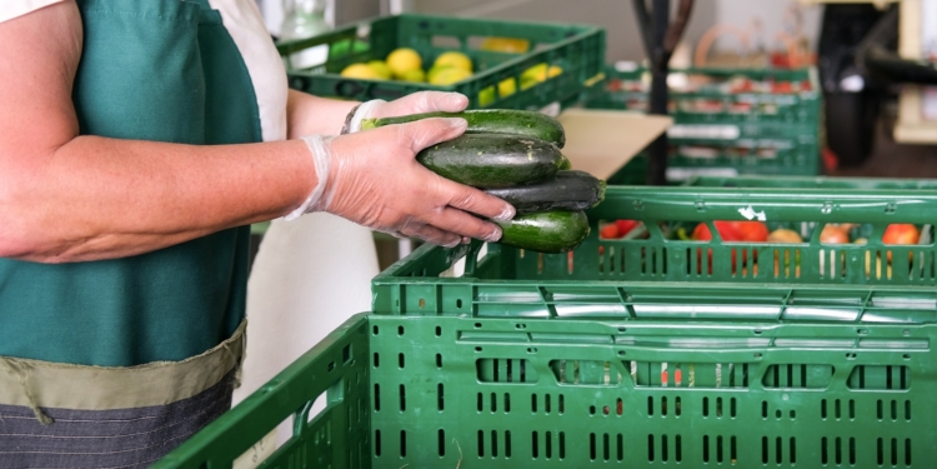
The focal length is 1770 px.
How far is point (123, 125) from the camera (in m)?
1.578
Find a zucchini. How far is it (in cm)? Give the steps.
Pixel: (491, 124)
Edges: (361, 121), (561, 126)
Apparent span = sqrt((561 - 361)^2 + (126 - 121)^2) = 200 px
Physical span: about 19.2 cm
Distance = focal length * physical span / apparent span = 1770 * 19.2 / 200 = 169.9 cm
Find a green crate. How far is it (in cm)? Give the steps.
Pixel: (466, 41)
Edges: (281, 54), (604, 61)
Apparent span = sqrt((604 - 281)^2 + (61 - 54)^2) = 323 px
Physical span: about 52.5 cm
Distance = focal length * physical span / apparent span = 1770 * 52.5 / 323 = 287.7 cm
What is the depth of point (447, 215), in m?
1.633
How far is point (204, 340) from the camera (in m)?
1.720
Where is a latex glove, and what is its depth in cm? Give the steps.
Pixel: (400, 184)
Edges: (315, 159), (512, 216)
Apparent span = sqrt((512 - 315)^2 + (216 - 159)^2) = 205 px
Physical span: about 18.5 cm
Distance = focal length * physical span / apparent span = 1770 * 18.5 / 205 = 159.7 cm
